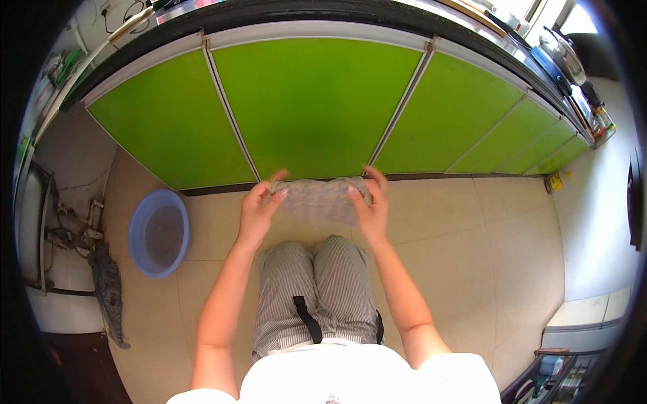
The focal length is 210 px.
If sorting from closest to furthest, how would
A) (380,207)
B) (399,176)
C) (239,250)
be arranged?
(239,250) < (380,207) < (399,176)

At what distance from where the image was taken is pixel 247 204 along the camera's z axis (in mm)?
336

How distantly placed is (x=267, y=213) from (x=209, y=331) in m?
0.24

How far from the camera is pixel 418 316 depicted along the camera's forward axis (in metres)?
0.34

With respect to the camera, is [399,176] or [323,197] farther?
[399,176]

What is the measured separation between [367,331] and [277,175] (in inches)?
18.32

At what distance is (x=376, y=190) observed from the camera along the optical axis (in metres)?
0.37

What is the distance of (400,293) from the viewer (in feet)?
1.16

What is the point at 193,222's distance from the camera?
77.3 cm

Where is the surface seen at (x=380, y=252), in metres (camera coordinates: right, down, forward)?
(0.095, 0.097, 0.368)

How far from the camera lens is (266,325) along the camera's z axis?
0.47 m

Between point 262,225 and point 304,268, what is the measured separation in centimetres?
34.7

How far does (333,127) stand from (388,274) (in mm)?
551

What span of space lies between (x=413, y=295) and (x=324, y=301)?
301mm

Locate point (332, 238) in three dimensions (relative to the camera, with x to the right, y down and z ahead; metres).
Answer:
(0.012, 0.138, 0.730)

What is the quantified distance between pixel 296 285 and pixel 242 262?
304 mm

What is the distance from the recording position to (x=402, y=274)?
35.9 centimetres

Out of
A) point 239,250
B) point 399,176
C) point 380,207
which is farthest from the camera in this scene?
point 399,176

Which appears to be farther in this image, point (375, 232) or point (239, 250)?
point (375, 232)

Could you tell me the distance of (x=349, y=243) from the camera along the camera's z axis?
0.70 m

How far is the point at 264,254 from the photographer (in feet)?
2.30

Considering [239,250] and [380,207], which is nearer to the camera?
[239,250]

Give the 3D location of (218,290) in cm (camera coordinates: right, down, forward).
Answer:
(-18.9, 15.5, 29.3)
